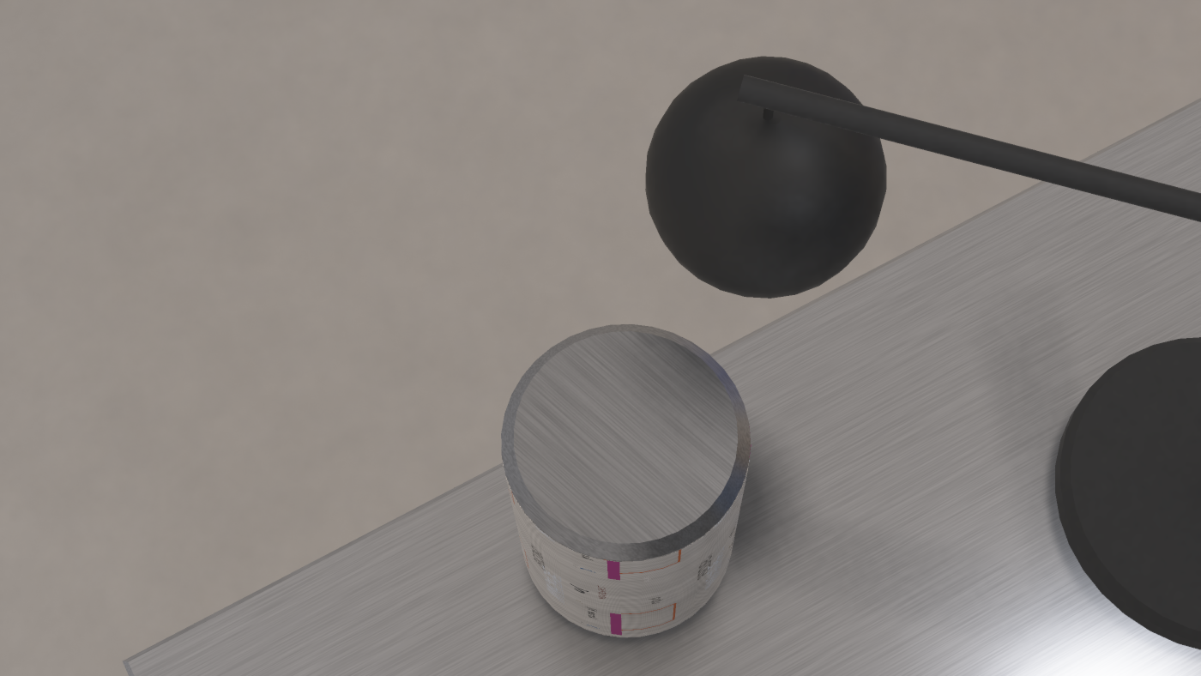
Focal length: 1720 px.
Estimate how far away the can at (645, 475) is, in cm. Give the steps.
Actual span ≈ 7.1 cm
Endpoints: (512, 506), (749, 452)
Span in the image = √((749 - 512)² + (506 - 452)²) = 243 px
Depth = focal length · actual span / span in the image = 1720 · 7.1 / 243 = 50.3 cm
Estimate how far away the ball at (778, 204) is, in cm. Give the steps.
Actual span ≈ 6.5 cm
Endpoints: (710, 71), (819, 284)
Span in the image = √((819 - 710)² + (284 - 71)²) = 239 px
Depth = focal length · actual span / span in the image = 1720 · 6.5 / 239 = 46.8 cm
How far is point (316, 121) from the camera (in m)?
1.498
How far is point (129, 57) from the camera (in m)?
1.526
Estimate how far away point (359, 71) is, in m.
1.516
